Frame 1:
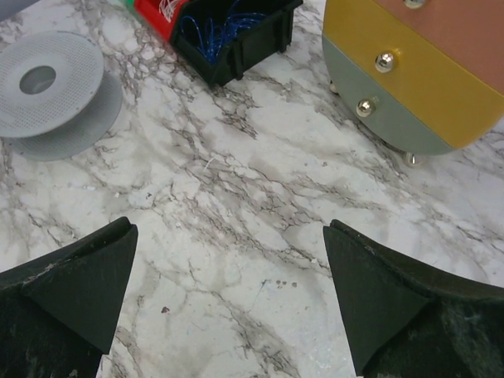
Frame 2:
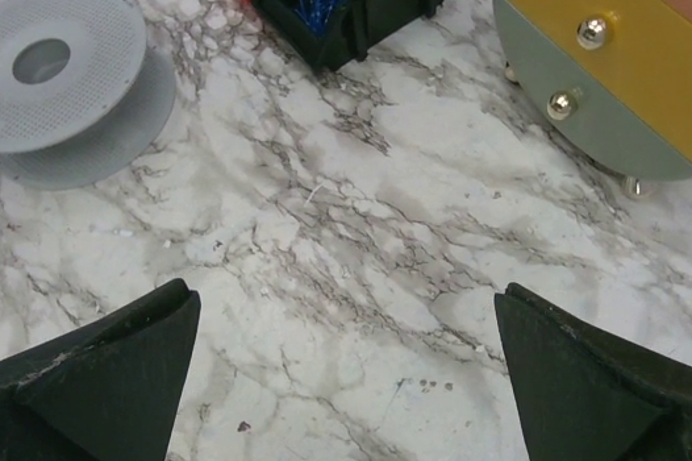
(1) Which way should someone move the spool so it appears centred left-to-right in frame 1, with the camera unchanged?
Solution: right
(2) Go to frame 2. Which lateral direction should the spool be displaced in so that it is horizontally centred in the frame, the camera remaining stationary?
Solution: right
